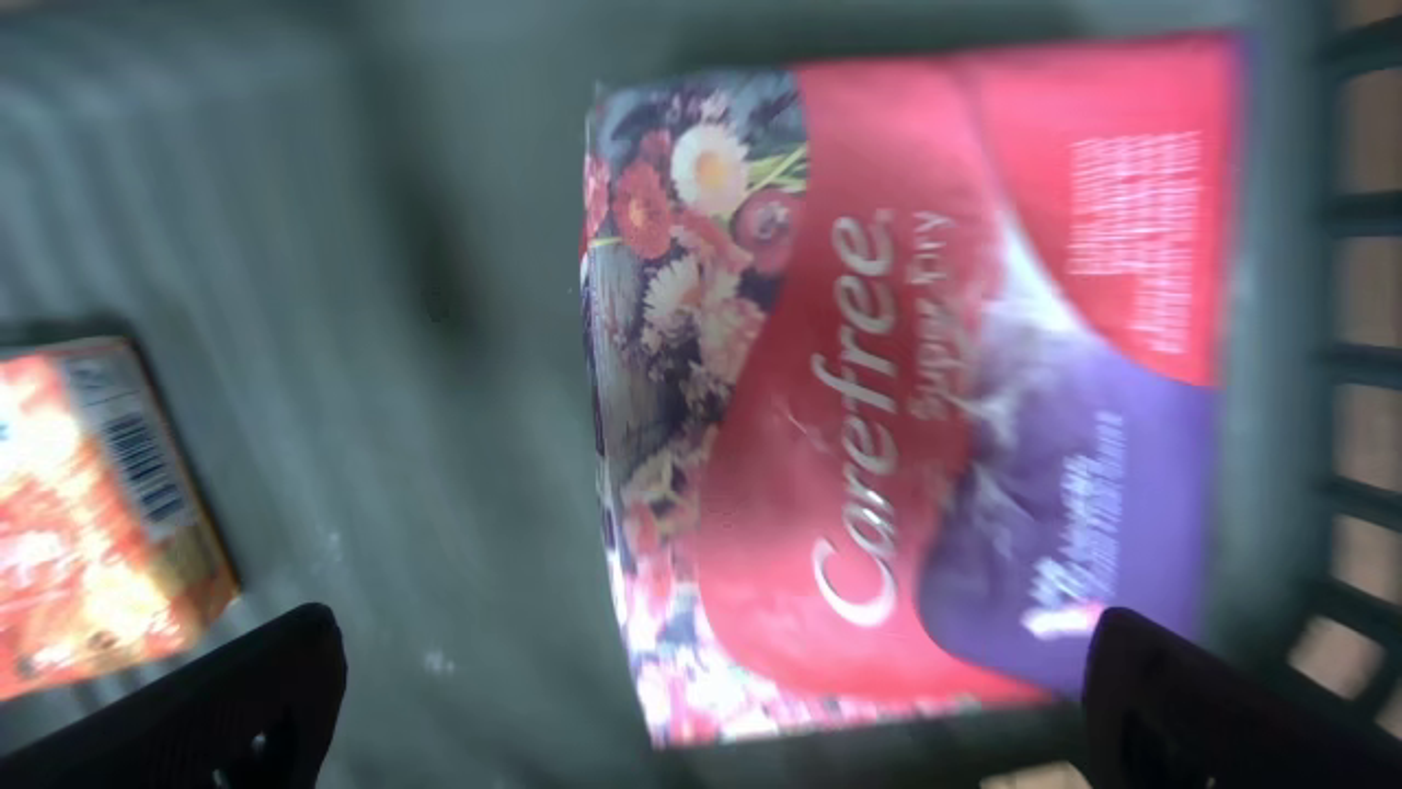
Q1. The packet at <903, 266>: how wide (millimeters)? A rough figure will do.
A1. Roughly 109 mm.

